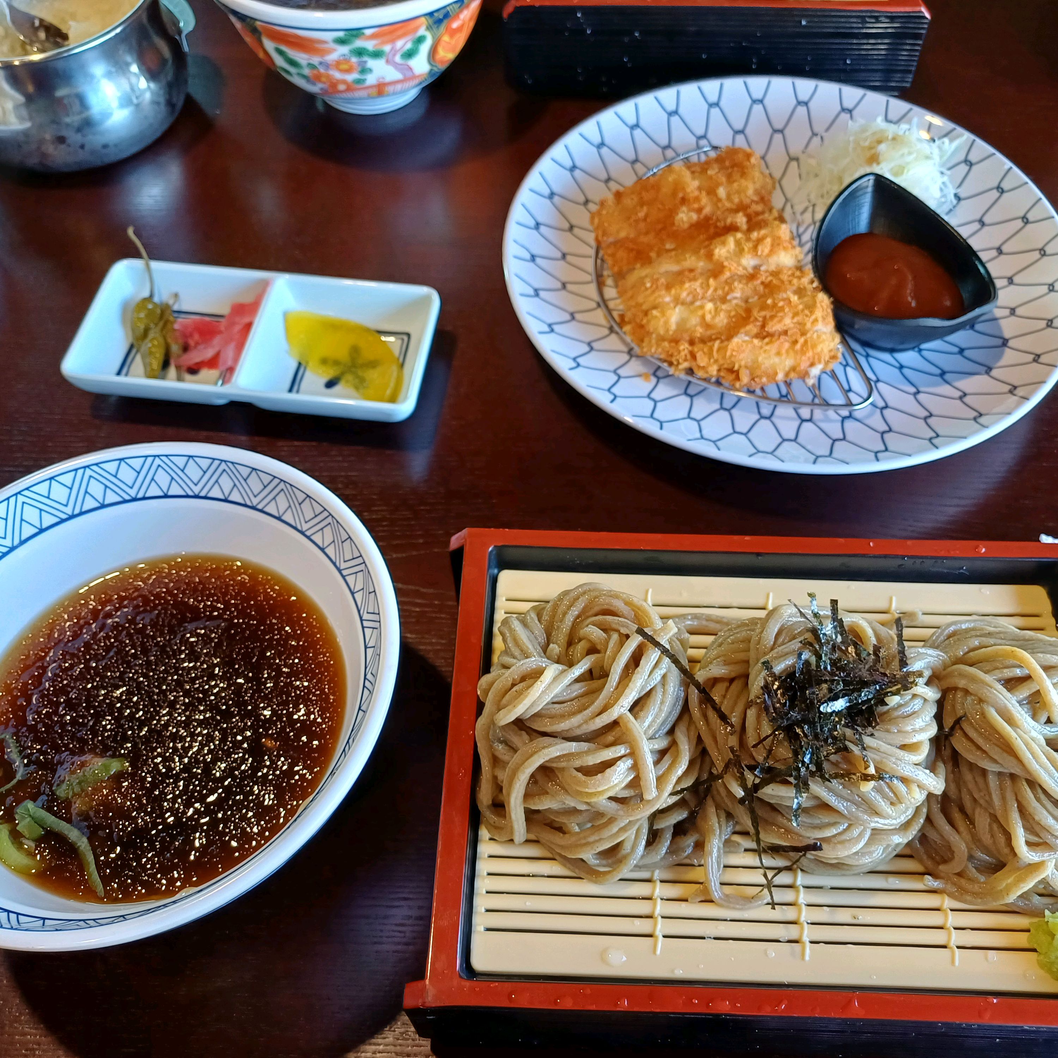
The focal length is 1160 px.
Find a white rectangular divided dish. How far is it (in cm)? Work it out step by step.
Location: (265, 341)
Edges: (77, 334), (430, 341)
Apparent size = √((430 - 77)² + (341 - 334)²) = 353 px
True size ≈ 13.9 cm
Depth = focal length × true size / apparent size = 1160 × 13.9 / 353 = 45.7 cm
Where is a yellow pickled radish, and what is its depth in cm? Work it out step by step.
Location: (345, 354)
Edges: (287, 321), (401, 386)
Apparent size = √((401 - 287)² + (386 - 321)²) = 131 px
True size ≈ 5.2 cm
Depth = focal length × true size / apparent size = 1160 × 5.2 / 131 = 46.0 cm
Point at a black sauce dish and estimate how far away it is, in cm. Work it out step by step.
Location: (917, 232)
Edges: (843, 192), (962, 329)
Apparent size = √((962 - 843)² + (329 - 192)²) = 181 px
True size ≈ 7.2 cm
Depth = focal length × true size / apparent size = 1160 × 7.2 / 181 = 46.1 cm
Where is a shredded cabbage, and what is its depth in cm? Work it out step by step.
Location: (883, 159)
Edges: (801, 163), (945, 161)
Apparent size = √((945 - 801)² + (163 - 161)²) = 144 px
True size ≈ 6.1 cm
Depth = focal length × true size / apparent size = 1160 × 6.1 / 144 = 49.1 cm
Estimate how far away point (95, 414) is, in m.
0.448
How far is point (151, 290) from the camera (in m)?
0.465
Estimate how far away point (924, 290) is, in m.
0.455
